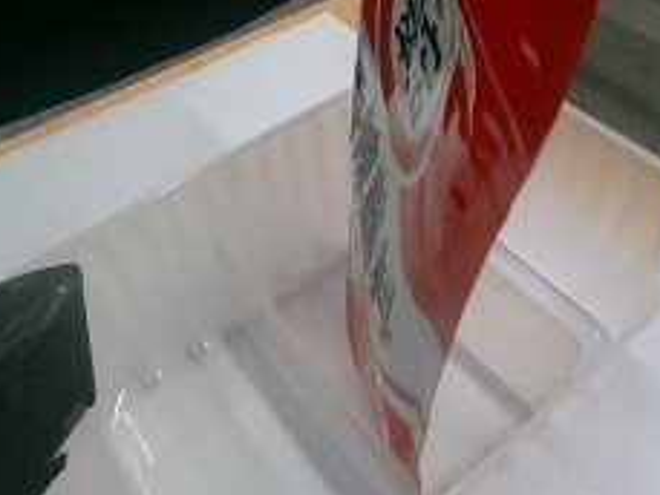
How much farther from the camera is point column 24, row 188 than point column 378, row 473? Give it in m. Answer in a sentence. My estimate is 0.149 metres.
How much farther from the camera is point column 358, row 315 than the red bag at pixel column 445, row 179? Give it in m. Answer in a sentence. My estimate is 0.085 metres.
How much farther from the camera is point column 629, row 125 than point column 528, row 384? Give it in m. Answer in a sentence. My estimate is 1.060 metres.
